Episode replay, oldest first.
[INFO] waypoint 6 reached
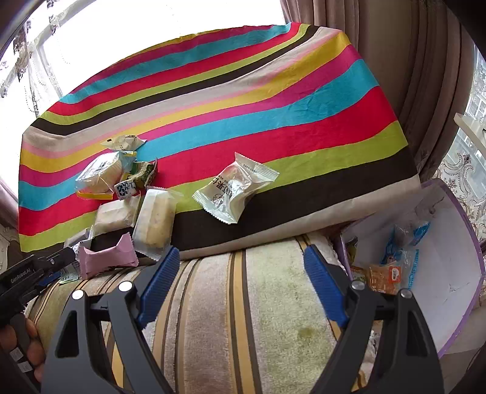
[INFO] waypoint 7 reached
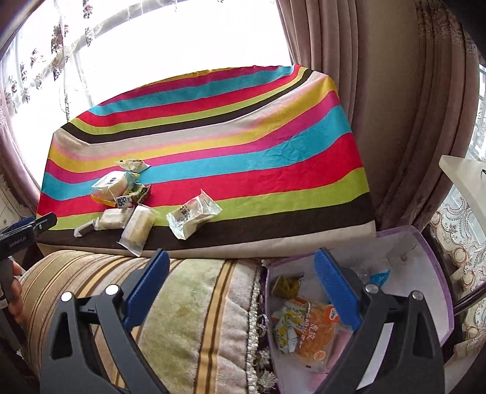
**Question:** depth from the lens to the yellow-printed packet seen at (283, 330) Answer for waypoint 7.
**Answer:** 22.5 cm.

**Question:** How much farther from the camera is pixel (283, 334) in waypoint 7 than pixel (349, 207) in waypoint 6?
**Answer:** 3.8 cm.

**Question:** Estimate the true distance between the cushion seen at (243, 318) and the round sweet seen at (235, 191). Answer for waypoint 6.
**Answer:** 11.9 cm.

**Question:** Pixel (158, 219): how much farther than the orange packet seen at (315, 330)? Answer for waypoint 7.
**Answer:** 7.0 cm.

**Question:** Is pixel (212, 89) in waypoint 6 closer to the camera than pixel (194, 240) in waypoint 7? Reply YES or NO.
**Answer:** NO.

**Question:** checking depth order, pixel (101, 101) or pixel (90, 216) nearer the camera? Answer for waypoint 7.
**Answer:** Pixel (90, 216).

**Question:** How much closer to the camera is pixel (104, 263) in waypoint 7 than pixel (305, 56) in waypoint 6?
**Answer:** 9.4 cm.

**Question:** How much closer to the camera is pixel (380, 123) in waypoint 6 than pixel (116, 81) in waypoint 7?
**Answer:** 33.8 cm.

